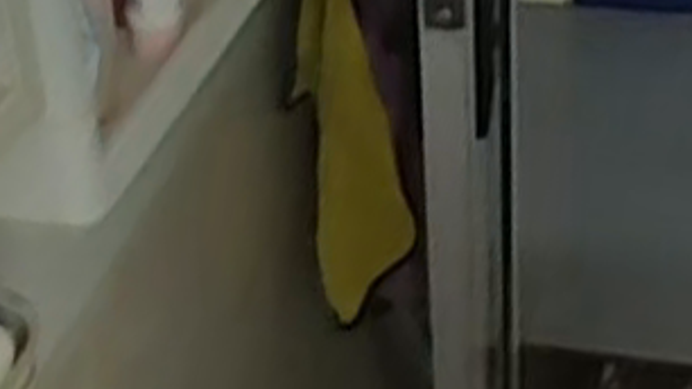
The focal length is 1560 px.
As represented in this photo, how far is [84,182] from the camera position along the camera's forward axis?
577 mm

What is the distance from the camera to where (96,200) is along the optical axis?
1.912 ft

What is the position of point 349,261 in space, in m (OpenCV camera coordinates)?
(0.002, 0.049, 1.147)

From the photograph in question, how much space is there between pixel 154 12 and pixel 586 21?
5.974 ft

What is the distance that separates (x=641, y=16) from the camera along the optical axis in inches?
93.92

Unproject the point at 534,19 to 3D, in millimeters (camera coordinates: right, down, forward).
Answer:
(280, -261, 2341)

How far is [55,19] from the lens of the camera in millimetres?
544

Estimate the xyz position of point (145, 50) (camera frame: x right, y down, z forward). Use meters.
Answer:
(-0.087, -0.062, 0.673)

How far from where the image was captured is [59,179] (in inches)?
22.38

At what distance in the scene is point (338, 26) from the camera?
3.532 feet

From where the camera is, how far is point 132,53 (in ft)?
2.185

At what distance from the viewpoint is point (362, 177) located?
111.0 centimetres

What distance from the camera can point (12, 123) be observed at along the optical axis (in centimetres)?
49.8
